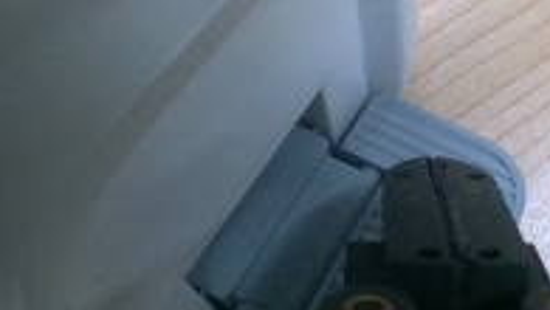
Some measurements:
Measured from the camera, is the point at (379, 164) farther than the point at (373, 280)? Reply YES or NO. Answer: YES
What depth does the camera see the point at (342, 156) at (cm)? Answer: 10.7 cm
Please report the distance between the lens and the point at (385, 238). (Unit: cm) Answer: 7.9 cm
Quick one: depth of the point at (165, 249) (cm)? Answer: 8.3 cm
In this picture, how far from the camera is the point at (365, 63) (cm)? Answer: 11.6 cm
Tell me how far into the scene the point at (348, 114) sits, measured from the camera. (Unit: cm) Answer: 10.7 cm
